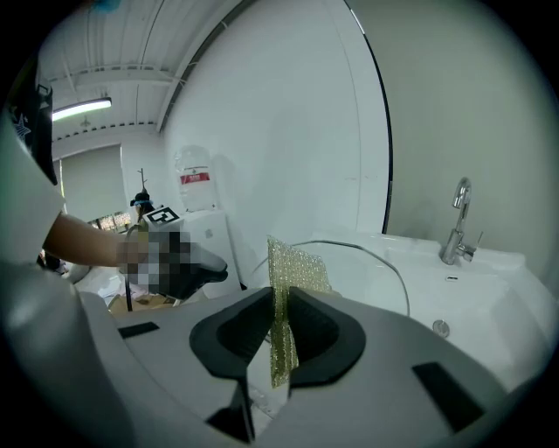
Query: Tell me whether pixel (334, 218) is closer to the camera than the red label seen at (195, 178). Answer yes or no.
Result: Yes.
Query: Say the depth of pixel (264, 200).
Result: 72.1cm.
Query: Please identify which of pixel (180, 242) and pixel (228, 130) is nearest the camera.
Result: Pixel (180, 242).
